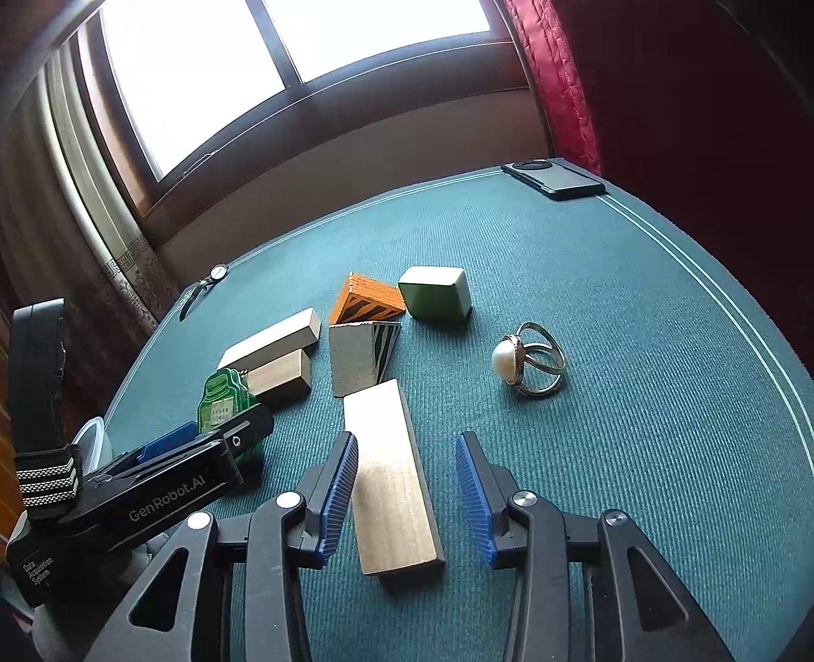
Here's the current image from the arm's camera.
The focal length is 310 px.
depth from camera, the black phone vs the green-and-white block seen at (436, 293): farther
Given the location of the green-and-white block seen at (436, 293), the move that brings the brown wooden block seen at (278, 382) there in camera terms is 10cm to the right, 5cm up and 0cm back.
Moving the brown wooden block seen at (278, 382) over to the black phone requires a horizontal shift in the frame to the right.
